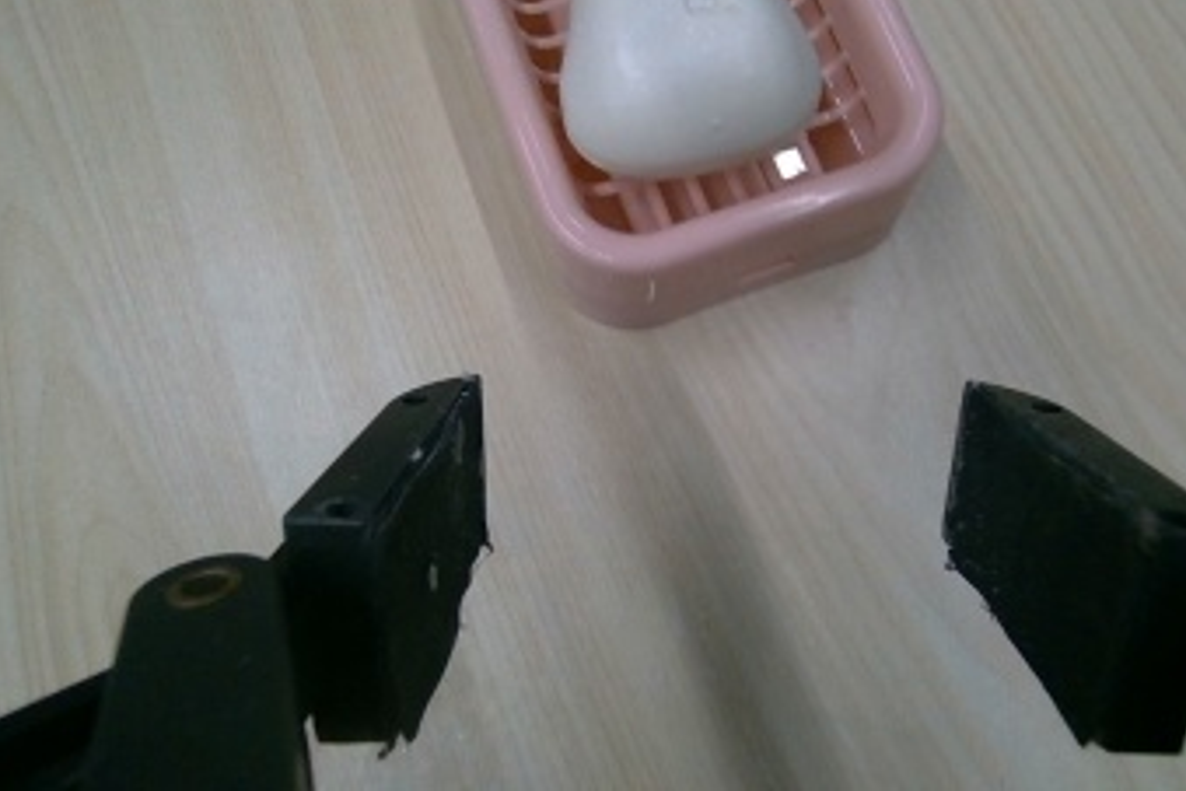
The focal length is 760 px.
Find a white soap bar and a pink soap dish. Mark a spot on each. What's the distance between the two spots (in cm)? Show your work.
White soap bar: at (690, 64), depth ≈ 13.7 cm
Pink soap dish: at (673, 243), depth ≈ 14.4 cm
Offset across the image ≈ 3.1 cm
Depth offset = 14.4 − 13.7 = 0.7 cm
Distance = √(offset across the image² + depth offset²) = √(3.1² + 0.7²) = 3.2 cm
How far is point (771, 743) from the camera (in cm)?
15.6
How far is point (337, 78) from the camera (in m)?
0.189
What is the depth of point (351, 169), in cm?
18.4
